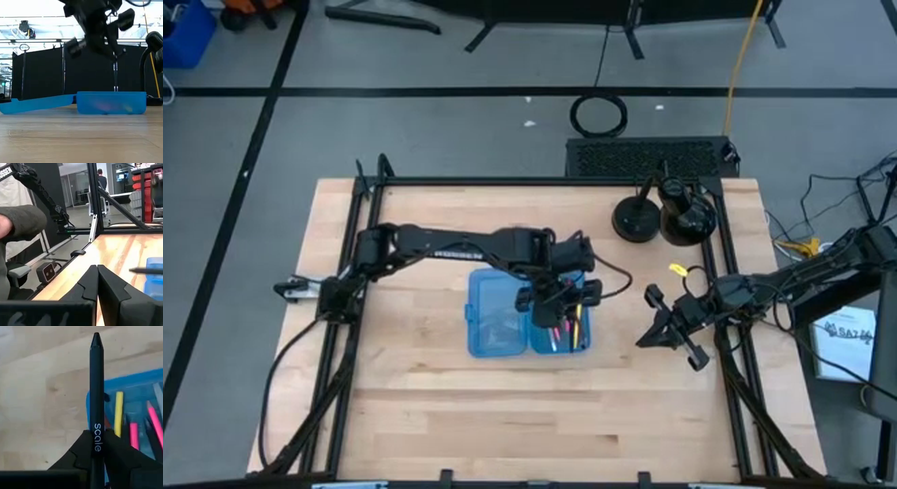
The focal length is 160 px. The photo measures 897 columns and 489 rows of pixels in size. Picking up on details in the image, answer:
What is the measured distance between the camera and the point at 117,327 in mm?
220

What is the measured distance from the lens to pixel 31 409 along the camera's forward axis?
31.1 centimetres

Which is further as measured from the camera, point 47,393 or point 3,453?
point 3,453

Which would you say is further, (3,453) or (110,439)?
(3,453)

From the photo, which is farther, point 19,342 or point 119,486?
point 19,342

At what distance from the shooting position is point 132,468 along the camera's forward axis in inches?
2.35

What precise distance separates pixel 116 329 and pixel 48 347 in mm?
127

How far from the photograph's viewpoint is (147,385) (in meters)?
0.198

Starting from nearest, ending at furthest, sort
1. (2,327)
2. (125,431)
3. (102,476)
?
1. (102,476)
2. (125,431)
3. (2,327)

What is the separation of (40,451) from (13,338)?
0.247 meters

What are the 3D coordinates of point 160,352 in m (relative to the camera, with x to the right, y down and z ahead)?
(0.098, -0.067, 0.193)

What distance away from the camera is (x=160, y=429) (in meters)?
0.184

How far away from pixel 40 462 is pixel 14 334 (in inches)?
10.85

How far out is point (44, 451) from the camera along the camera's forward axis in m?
0.294

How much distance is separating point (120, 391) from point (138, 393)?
25 millimetres

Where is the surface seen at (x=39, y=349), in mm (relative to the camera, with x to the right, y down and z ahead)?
(-80, -110, 298)

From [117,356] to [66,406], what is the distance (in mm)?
112

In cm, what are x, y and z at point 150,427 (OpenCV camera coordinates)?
(8.6, 2.5, 19.4)

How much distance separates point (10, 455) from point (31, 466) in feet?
0.232

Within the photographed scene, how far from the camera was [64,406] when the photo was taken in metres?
0.270

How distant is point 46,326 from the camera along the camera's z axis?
11.37 inches

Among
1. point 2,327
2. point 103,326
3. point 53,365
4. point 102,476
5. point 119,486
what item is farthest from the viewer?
point 2,327

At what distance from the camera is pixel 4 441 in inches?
14.04
